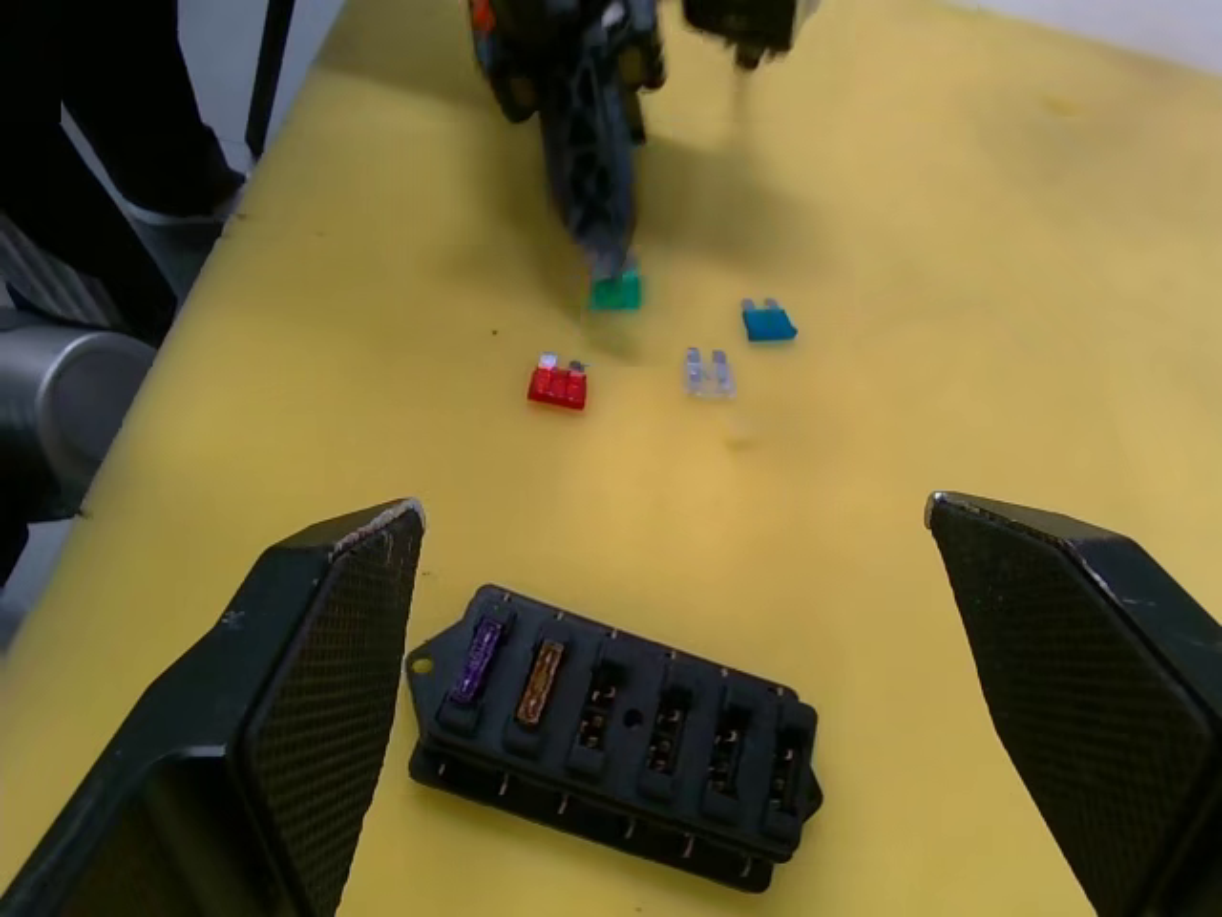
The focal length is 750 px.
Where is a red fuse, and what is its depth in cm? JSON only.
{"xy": [554, 386], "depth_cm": 23.3}
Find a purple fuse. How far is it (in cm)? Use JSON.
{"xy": [482, 650], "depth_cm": 16.9}
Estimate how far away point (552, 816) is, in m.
0.175
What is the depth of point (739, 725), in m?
0.176
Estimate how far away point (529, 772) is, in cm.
16.4
